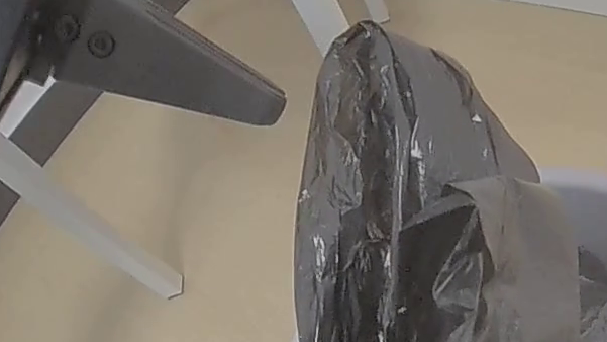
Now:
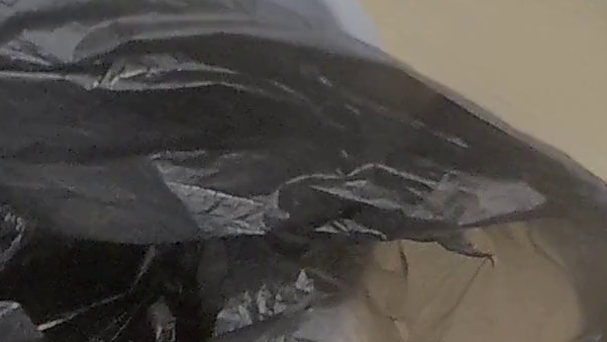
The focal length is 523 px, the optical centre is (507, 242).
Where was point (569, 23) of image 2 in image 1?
out of view
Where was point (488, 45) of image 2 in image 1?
out of view
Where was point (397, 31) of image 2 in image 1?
out of view
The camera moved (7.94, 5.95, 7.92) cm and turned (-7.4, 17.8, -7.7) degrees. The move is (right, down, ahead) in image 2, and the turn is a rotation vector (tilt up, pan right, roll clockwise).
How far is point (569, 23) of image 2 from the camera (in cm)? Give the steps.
In image 1: out of view, so can't triangulate
Estimated depth ~ 50.5 cm
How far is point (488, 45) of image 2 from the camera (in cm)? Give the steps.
In image 1: out of view, so can't triangulate
Estimated depth ~ 47.8 cm
